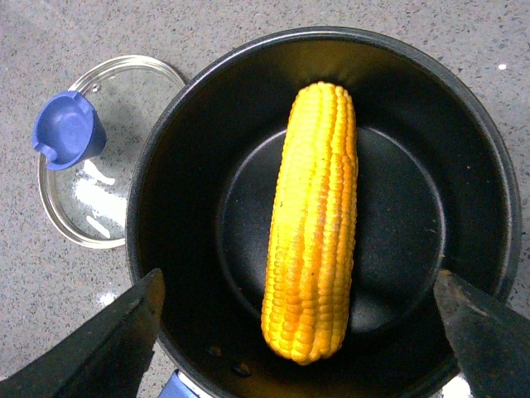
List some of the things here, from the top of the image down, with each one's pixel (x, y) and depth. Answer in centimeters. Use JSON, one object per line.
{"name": "blue plastic cup", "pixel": [69, 130], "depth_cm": 24.6}
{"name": "black pot", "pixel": [438, 189], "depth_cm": 19.6}
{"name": "yellow corn cob", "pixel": [305, 311], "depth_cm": 17.2}

